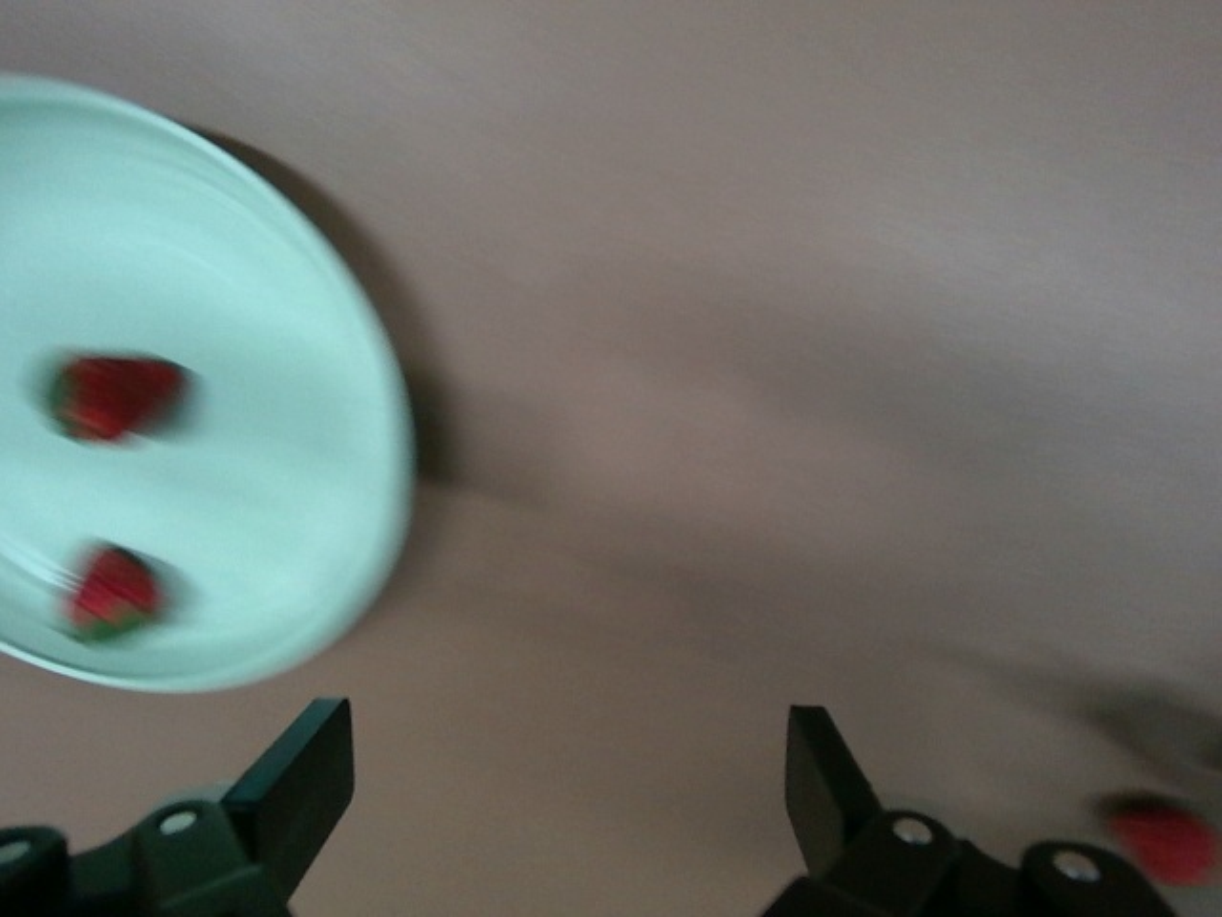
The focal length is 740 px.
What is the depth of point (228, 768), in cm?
30.3
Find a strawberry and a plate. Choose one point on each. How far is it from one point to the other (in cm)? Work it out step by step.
Strawberry: pixel (104, 396), depth ≈ 23.1 cm
Plate: pixel (146, 243), depth ≈ 22.9 cm
Offset across the image ≈ 5.0 cm
Depth offset = 23.1 − 22.9 = 0.2 cm
Distance = √(offset across the image² + depth offset²) = √(5.0² + 0.2²) = 5.0 cm
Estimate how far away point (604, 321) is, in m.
0.241
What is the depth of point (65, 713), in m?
0.295
